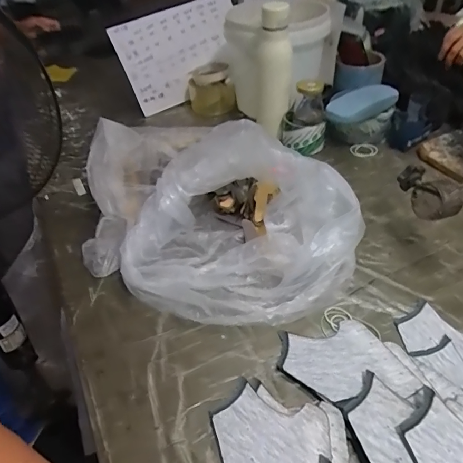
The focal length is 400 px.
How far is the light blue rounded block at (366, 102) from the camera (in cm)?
76.0
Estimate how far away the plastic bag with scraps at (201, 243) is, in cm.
55.2
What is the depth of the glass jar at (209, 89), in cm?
94.6
